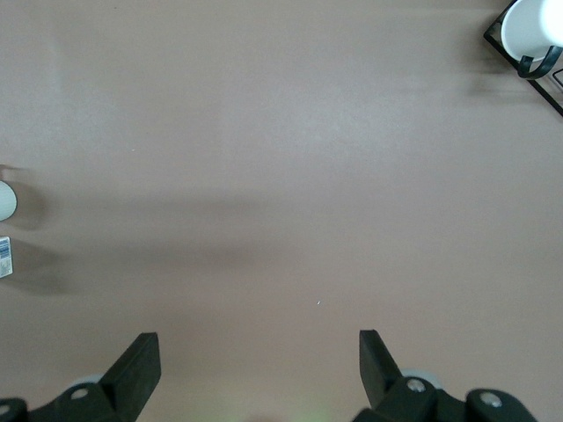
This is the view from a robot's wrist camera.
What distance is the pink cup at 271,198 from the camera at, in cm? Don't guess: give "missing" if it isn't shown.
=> missing
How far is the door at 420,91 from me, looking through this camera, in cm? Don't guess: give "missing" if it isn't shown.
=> missing
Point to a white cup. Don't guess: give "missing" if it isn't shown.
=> 530,24
